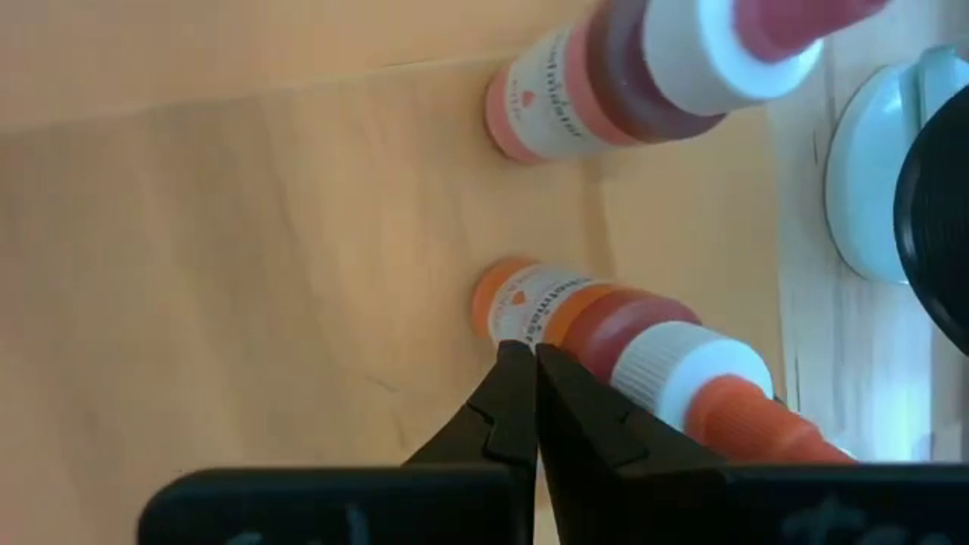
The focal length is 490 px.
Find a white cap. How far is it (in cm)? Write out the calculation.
Pixel: (715, 80)
Endpoints: (645, 58), (818, 58)
Span in pixels = 818 − 645 = 173 px
True span ≈ 2.8 cm
Distance from the camera = focal length × true span / span in pixels = 490 × 2.8 / 173 = 7.9 cm
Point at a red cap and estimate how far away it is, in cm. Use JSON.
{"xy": [778, 23], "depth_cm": 7.2}
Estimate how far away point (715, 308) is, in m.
0.208
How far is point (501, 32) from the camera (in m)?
0.163
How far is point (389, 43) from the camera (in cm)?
15.2
